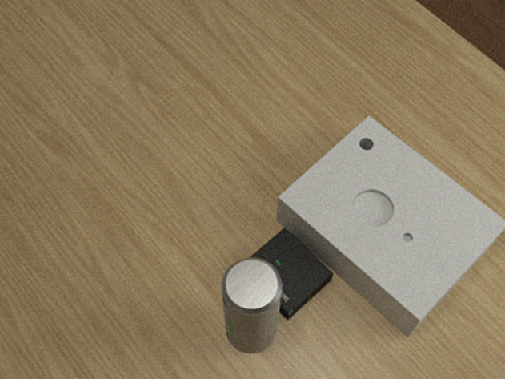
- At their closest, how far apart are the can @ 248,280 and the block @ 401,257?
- 8.3 cm
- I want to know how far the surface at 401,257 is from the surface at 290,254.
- 11.7 cm
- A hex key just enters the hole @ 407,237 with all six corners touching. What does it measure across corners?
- 1.0 cm
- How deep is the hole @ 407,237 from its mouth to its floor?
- 0.7 cm
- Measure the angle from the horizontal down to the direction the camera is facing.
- 61 degrees
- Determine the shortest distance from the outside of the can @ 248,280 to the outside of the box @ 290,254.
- 0.8 cm
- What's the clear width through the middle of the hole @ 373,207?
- 4.4 cm
